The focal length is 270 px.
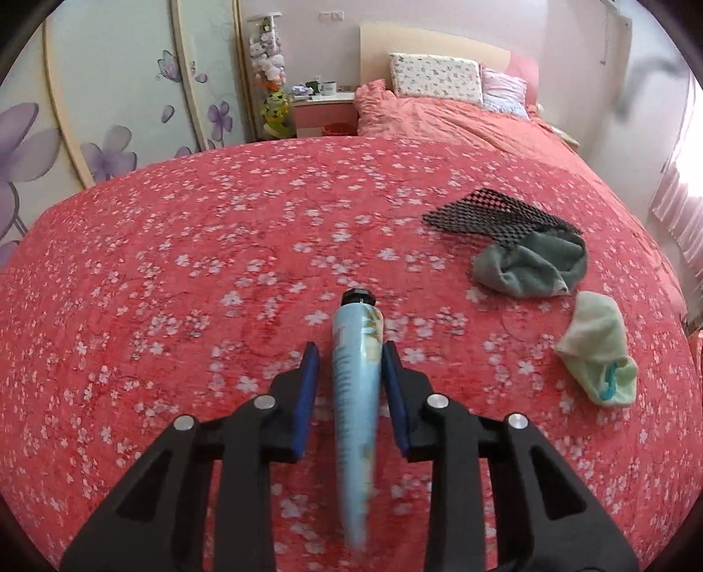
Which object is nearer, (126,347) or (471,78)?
(126,347)

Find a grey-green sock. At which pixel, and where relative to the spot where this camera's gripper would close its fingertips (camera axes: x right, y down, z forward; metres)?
[532, 263], offset (0.117, -0.050, 0.014)

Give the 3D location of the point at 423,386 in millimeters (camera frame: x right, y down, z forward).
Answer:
(25, 34, 86)

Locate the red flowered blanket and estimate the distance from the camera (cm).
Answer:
[197, 273], 16.3 cm

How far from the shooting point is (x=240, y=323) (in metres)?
0.140

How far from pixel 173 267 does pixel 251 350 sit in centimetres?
9.8

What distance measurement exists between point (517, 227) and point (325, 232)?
0.137 meters

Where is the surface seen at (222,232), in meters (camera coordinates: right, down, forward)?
(-0.098, -0.042, 0.189)

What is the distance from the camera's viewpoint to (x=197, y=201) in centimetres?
22.2

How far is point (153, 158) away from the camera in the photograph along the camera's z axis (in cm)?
82.1

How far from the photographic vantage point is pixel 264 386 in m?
0.119

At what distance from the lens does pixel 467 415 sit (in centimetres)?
6.8

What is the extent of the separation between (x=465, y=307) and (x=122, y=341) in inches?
8.60

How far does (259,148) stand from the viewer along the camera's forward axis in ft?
0.958

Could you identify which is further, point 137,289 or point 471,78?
point 471,78

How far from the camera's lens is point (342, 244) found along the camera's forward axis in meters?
0.178

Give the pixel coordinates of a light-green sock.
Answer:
[597, 347]

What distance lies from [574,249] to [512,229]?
58 millimetres

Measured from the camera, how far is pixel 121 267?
16.9cm

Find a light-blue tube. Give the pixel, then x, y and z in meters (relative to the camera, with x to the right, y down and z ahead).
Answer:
[356, 374], at (0.002, 0.033, 0.098)

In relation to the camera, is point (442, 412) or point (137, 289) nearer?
point (442, 412)
